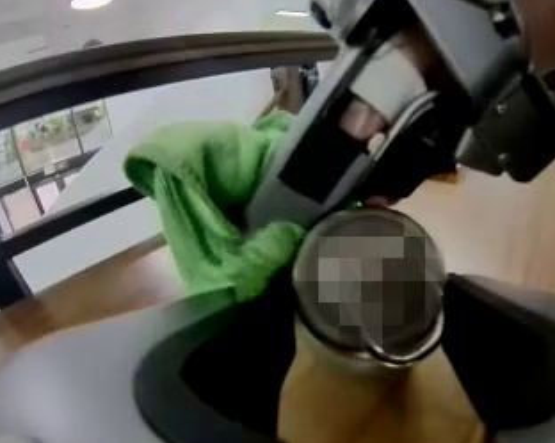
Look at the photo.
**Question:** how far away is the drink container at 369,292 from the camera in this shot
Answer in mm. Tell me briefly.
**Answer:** About 68 millimetres from the camera.

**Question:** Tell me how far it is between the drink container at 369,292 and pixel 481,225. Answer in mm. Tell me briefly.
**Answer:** About 268 millimetres.

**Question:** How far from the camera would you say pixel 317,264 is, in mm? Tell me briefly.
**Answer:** Around 74 millimetres.

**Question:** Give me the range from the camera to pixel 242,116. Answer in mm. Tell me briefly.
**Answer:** Maybe 2096 millimetres.

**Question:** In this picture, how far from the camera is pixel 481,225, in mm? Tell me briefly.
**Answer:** It's roughly 246 millimetres from the lens.

